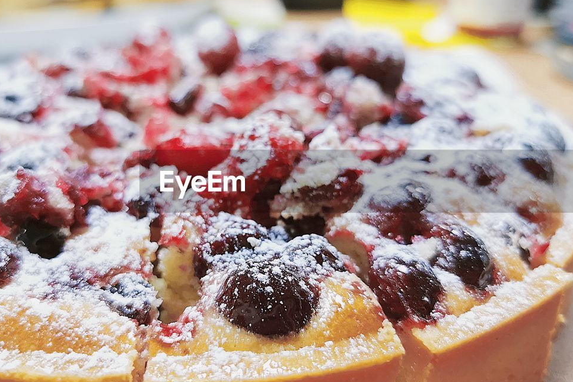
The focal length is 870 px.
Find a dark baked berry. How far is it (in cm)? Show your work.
Position in the image: (267, 298)
Edges: (219, 292), (315, 304)
Span in the image = √((315 - 219)² + (304 - 292)²) = 97 px
Actual span ≈ 2.1 cm
Distance from the camera = focal length × actual span / span in the image = 870 × 2.1 / 97 = 18.8 cm
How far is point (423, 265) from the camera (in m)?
0.202
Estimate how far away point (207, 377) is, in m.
0.186
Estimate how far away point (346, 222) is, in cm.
21.4
